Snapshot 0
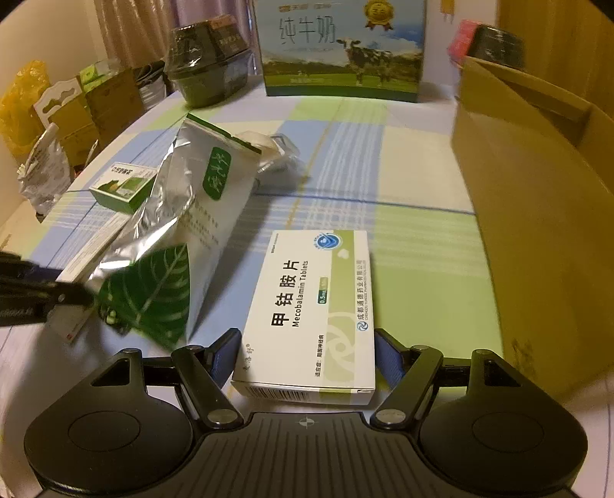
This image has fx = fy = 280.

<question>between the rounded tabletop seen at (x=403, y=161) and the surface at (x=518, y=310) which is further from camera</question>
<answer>The rounded tabletop seen at (x=403, y=161)</answer>
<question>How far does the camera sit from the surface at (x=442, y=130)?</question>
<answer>13.8 inches</answer>
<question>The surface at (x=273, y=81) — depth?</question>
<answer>17.1 inches</answer>
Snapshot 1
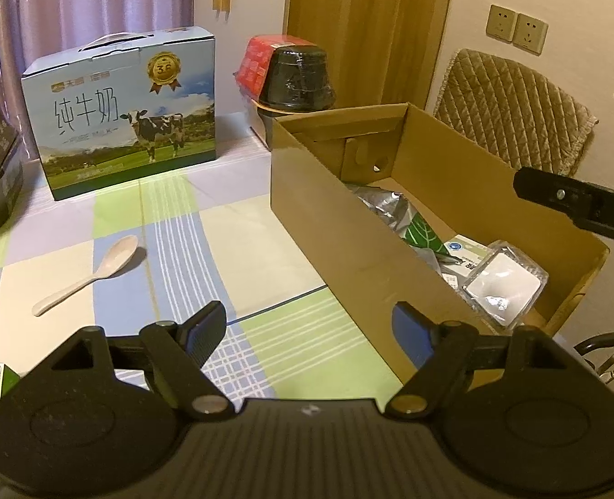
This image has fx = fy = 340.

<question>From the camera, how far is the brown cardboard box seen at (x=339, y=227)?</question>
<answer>11.5 inches</answer>
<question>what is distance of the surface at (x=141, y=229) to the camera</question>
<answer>15.4 inches</answer>
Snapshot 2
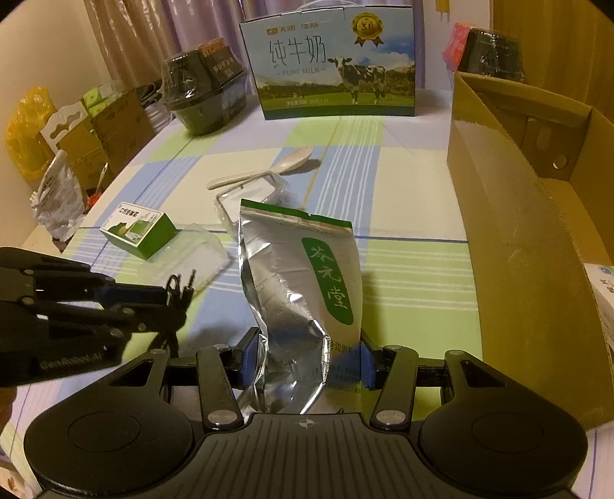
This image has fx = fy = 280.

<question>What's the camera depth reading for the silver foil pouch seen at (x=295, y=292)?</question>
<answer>4.7 inches</answer>
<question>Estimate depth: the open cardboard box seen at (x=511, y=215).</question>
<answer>5.6 inches</answer>
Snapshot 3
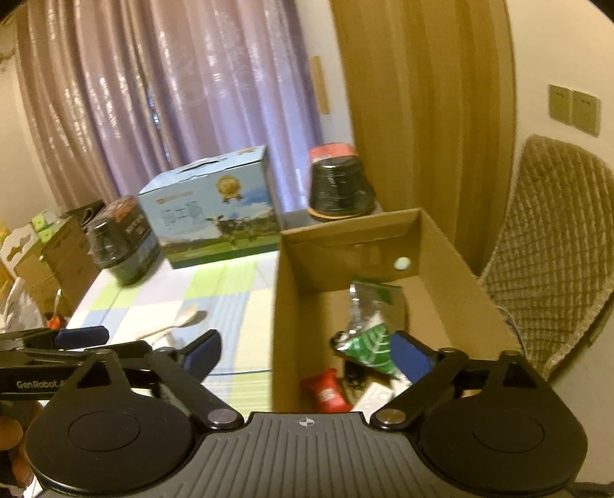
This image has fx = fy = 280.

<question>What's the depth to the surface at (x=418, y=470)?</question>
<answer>1.6 inches</answer>
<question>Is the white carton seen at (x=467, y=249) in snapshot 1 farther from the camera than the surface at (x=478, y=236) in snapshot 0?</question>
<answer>Yep</answer>
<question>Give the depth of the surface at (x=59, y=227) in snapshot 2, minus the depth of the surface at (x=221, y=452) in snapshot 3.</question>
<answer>30.6 inches</answer>
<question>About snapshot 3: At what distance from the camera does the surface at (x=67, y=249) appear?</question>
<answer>40.6 inches</answer>
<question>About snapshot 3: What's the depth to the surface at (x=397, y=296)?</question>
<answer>16.1 inches</answer>
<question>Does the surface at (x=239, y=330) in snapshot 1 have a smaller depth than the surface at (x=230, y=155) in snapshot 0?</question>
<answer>Nope</answer>
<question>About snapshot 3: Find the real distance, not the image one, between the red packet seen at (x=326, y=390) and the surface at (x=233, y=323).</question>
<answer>8.4 inches</answer>
